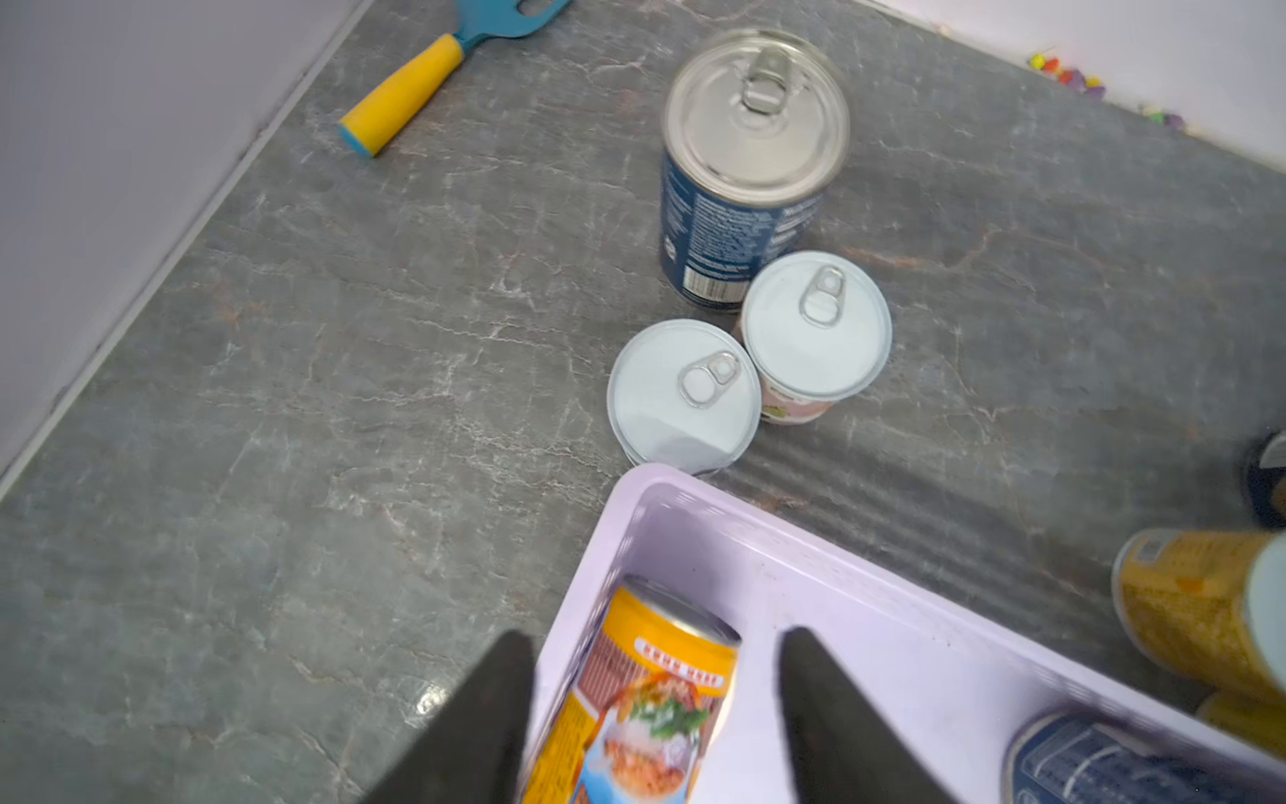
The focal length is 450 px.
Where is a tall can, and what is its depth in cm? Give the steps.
Position in the image: (757, 124)
Endpoints: (662, 168), (837, 172)
Size in the image = sqrt((837 - 662)^2 + (172 - 168)^2) = 175 px
Actual size: about 7.6 cm
Depth = focal length * actual size / size in the image = 450 * 7.6 / 175 = 19.5 cm
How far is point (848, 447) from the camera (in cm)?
27.7
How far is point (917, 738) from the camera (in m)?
0.242
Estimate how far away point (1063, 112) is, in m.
0.329
